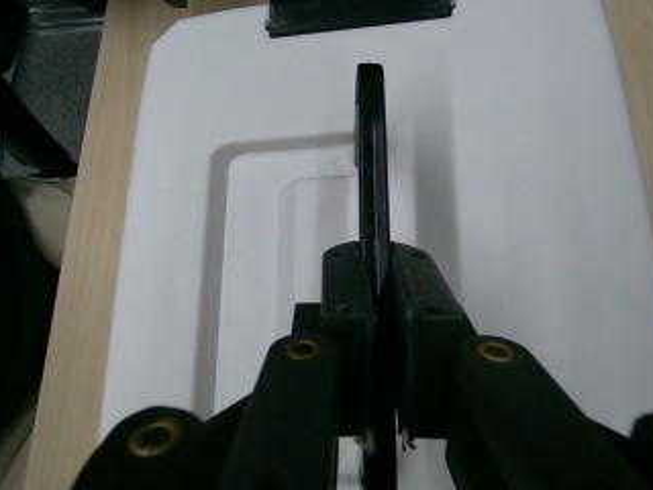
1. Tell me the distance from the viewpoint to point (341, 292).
0.082 m.
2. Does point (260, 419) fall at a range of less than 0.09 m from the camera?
Yes.
